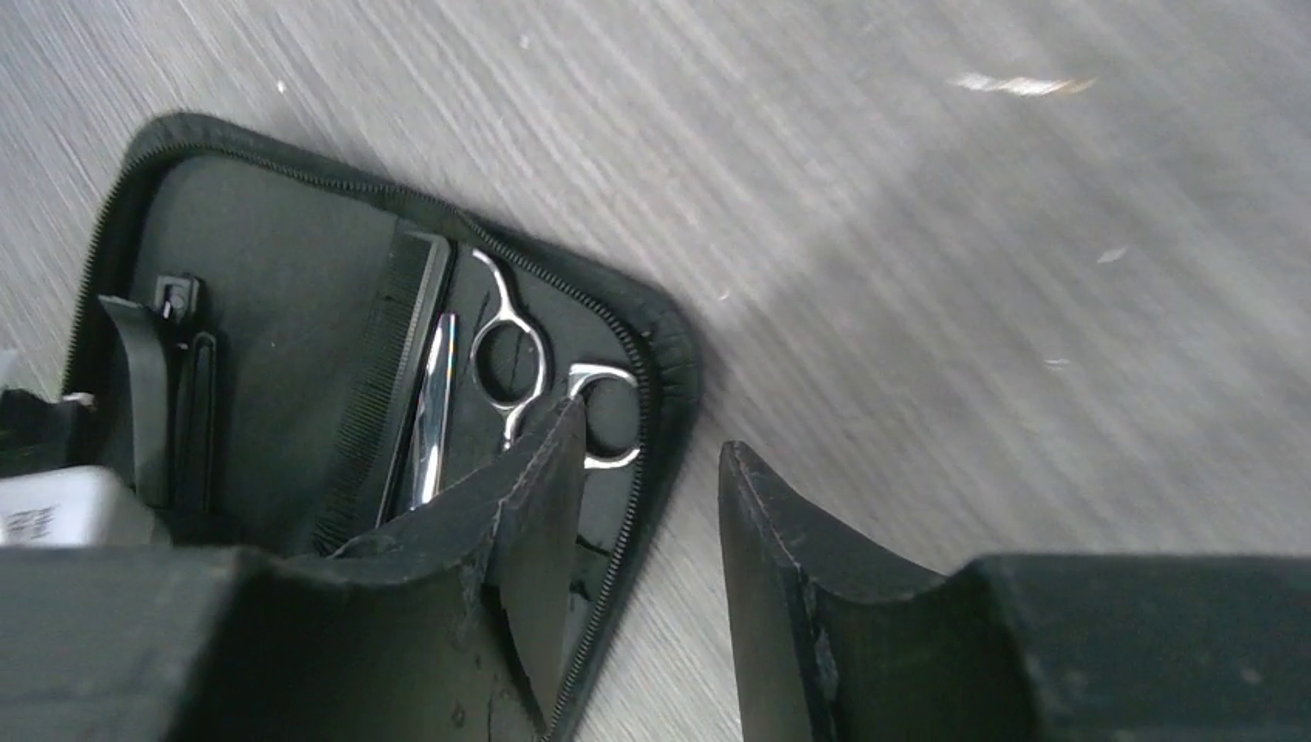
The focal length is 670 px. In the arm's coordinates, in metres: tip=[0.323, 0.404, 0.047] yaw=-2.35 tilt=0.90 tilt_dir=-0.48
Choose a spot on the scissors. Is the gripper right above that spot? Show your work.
Scissors: pixel (585, 371)
Spot straight below the gripper: (685, 434)
Gap right in the picture: about -0.030 m
Gap up in the picture: about 0.016 m
Picture right, in the arm's axes = (cos(yaw), sin(yaw)) = (cos(-2.35), sin(-2.35)) = (-0.703, -0.711)
Picture up, in the arm's axes = (-sin(yaw), cos(yaw)) = (0.711, -0.703)
Move = gap right * picture right + gap up * picture up = -0.030 * (-0.703, -0.711) + 0.016 * (0.711, -0.703) = (0.032, 0.010) m
Target = tip + move = (0.323, 0.404) + (0.032, 0.010) = (0.355, 0.414) m
Length of the move = sqrt(0.032^2 + 0.010^2) = 0.034 m
Lined up (within 0.02 m)? 0.034 >= 0.02, so no
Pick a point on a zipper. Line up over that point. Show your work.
Zipper: pixel (152, 158)
Spot straight below the gripper: (685, 434)
Gap right in the picture: about -0.188 m
Gap up in the picture: about 0.086 m
Picture right, in the arm's axes = (cos(yaw), sin(yaw)) = (cos(-2.35), sin(-2.35)) = (-0.703, -0.711)
Picture up, in the arm's axes = (-sin(yaw), cos(yaw)) = (0.711, -0.703)
Move = gap right * picture right + gap up * picture up = -0.188 * (-0.703, -0.711) + 0.086 * (0.711, -0.703) = (0.193, 0.073) m
Target = tip + move = (0.323, 0.404) + (0.193, 0.073) = (0.516, 0.477) m
Length of the move = sqrt(0.193^2 + 0.073^2) = 0.206 m
Lined up to begin with (within 0.02 m)? 0.206 >= 0.02, so no
